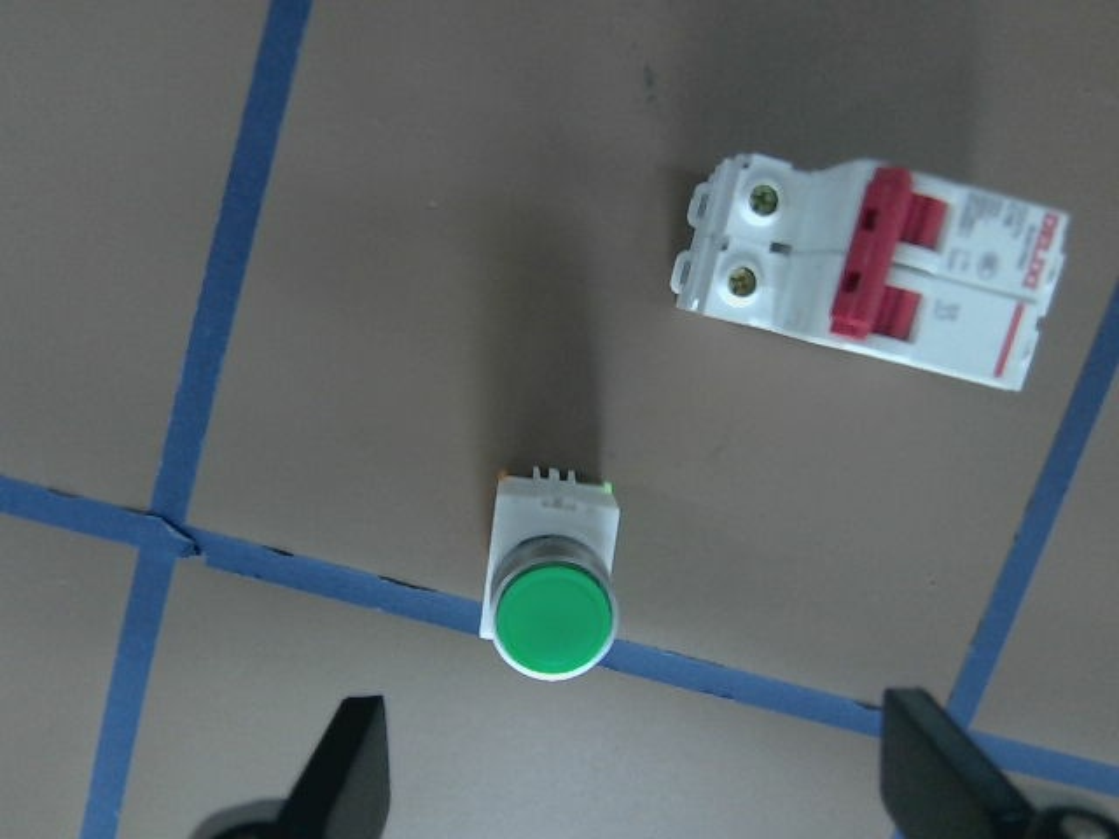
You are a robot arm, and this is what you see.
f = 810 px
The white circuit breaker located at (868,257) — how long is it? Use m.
Approximately 0.086 m.
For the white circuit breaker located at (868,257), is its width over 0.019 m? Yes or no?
Yes.
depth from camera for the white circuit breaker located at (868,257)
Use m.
0.146 m or so.
